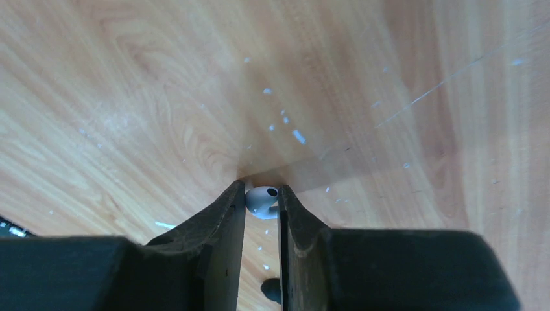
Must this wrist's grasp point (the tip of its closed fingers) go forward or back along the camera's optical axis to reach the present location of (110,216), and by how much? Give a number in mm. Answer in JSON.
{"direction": "forward", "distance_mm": 31}

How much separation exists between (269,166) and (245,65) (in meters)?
0.053

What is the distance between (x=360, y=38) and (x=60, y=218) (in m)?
0.212

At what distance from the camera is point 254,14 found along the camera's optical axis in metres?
0.093

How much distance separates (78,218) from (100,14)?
145mm

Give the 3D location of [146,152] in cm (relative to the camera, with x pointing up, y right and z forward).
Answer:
(0.1, -6.3, 13.9)

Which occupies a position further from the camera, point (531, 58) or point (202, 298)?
point (531, 58)

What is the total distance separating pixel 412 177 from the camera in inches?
5.42

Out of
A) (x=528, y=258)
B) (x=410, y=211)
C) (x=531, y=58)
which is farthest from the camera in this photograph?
(x=528, y=258)

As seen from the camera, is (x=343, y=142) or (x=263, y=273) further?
(x=263, y=273)

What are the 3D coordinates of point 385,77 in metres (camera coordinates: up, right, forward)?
(0.029, 0.043, 0.105)

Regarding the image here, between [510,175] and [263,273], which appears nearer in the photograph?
[510,175]

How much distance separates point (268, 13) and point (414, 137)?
8.0 cm

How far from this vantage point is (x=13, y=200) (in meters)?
0.176

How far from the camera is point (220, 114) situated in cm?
12.1

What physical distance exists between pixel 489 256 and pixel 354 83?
0.085 metres

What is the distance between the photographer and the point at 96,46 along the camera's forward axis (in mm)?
105

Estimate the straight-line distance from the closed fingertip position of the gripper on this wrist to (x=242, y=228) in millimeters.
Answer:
25

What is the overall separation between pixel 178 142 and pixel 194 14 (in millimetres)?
60

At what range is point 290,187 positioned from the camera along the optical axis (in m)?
0.149

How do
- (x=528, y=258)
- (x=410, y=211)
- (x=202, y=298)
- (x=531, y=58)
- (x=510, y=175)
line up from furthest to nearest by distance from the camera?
(x=528, y=258) > (x=410, y=211) > (x=510, y=175) > (x=531, y=58) > (x=202, y=298)

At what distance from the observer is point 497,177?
13.4cm

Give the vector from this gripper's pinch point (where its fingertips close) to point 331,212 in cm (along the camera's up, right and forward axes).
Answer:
(-1.6, 4.0, 1.1)

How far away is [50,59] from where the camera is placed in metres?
0.110

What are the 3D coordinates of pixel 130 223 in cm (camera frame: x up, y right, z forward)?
(-4.7, -9.4, 18.4)

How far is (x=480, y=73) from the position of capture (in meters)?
0.101

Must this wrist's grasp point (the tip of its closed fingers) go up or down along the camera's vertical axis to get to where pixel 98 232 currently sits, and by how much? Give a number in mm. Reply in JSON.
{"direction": "down", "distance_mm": 37}
